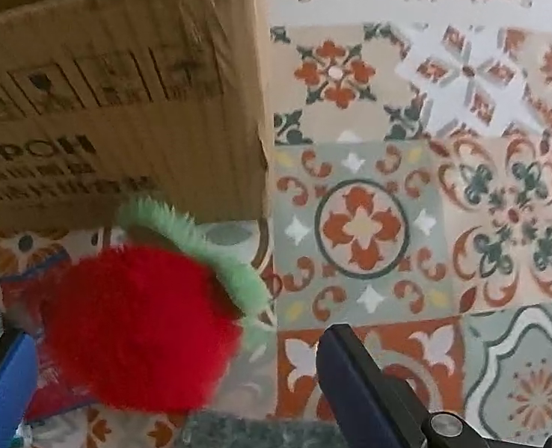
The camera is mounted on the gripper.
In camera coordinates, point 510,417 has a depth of 199 mm.
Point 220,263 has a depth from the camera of 181 mm.
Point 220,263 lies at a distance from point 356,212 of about 89 mm.
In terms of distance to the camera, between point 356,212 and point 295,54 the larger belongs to point 295,54.
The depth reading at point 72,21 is 97 mm.
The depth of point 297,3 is 295 mm.
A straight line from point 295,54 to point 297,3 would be 49 mm long.
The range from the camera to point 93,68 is 114 mm.
